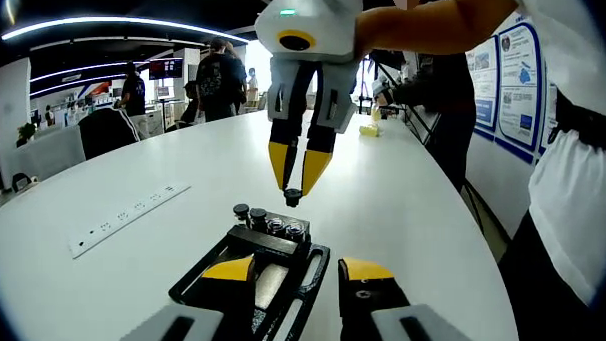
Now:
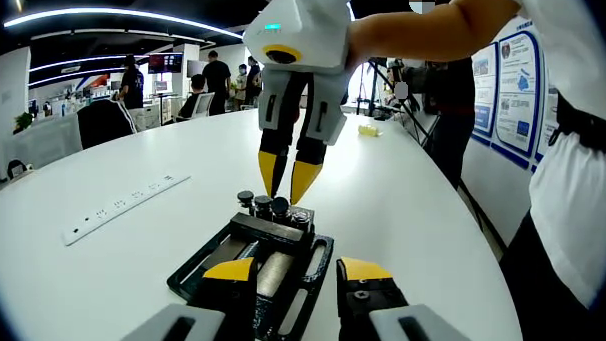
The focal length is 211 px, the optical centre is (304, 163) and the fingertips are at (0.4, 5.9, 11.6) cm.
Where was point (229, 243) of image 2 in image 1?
[226, 255]
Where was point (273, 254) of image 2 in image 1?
[268, 266]
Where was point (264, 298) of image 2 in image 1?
[259, 309]
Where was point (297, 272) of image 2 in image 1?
[292, 284]
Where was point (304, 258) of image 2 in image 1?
[299, 270]
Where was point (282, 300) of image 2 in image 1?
[276, 311]
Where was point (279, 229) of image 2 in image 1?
[273, 242]
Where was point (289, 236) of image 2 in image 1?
[283, 249]
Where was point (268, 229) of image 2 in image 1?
[263, 242]
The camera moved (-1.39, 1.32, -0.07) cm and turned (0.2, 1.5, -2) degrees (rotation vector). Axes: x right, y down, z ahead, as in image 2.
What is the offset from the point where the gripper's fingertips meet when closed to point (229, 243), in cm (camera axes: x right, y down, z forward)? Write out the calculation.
Match in image 1: (226, 255)
Lens distortion: too large to triangulate
Depth ≈ 19.9 cm
Right of the camera ≈ -7.8 cm
Down from the camera ≈ 8.3 cm
Offset = (right, down, depth) - fingertips = (-7.8, 8.3, 19.9) - (0.4, 5.9, 11.6) = (-8.2, 2.4, 8.3) cm
If I closed now, would that point be between the fingertips? no
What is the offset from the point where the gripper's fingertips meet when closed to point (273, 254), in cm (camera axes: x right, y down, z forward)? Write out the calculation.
Match in image 1: (268, 266)
Lens distortion: too large to triangulate
Depth ≈ 19.1 cm
Right of the camera ≈ -3.0 cm
Down from the camera ≈ 8.8 cm
Offset = (right, down, depth) - fingertips = (-3.0, 8.8, 19.1) - (0.4, 5.9, 11.6) = (-3.4, 2.9, 7.5) cm
If I closed now, would that point be between the fingertips? no
